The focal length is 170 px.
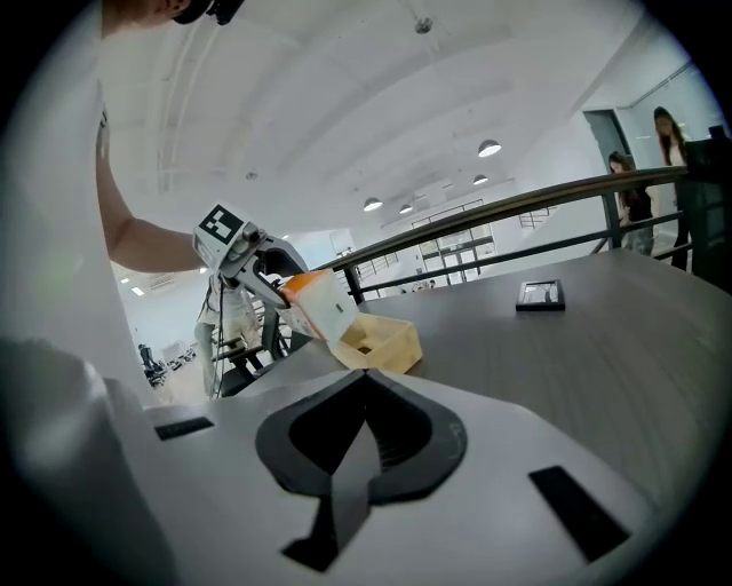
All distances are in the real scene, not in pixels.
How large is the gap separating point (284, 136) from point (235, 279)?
136.97 inches

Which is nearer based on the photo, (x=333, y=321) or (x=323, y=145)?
(x=333, y=321)

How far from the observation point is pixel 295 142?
8.047 ft

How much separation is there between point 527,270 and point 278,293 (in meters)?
0.776

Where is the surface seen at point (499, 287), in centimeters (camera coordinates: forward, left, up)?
(47.9, -42.7, 0.5)

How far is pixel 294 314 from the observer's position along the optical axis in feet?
0.879

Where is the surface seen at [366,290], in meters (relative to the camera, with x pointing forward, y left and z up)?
(1.052, 0.003, -0.004)

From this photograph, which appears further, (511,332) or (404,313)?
(404,313)

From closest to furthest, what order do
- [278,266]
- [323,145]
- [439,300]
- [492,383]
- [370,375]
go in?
1. [370,375]
2. [492,383]
3. [278,266]
4. [439,300]
5. [323,145]

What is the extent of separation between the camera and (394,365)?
285mm

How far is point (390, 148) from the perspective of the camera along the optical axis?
3.241 meters

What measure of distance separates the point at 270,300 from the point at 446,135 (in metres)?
4.688

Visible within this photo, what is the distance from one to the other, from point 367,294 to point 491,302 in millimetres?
751

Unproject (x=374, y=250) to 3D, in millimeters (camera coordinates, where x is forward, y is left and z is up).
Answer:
(873, -38, 203)

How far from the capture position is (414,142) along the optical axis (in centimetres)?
310.5

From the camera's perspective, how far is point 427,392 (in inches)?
3.01

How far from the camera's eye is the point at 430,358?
1.057 feet

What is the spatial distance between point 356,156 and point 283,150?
160.3 centimetres

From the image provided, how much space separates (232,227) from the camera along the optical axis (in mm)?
215

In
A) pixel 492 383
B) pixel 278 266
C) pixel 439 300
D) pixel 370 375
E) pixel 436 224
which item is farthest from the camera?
pixel 436 224

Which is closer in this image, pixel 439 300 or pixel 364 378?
pixel 364 378

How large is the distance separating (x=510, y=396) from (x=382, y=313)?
1.701ft

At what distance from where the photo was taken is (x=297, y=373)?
42.8 cm
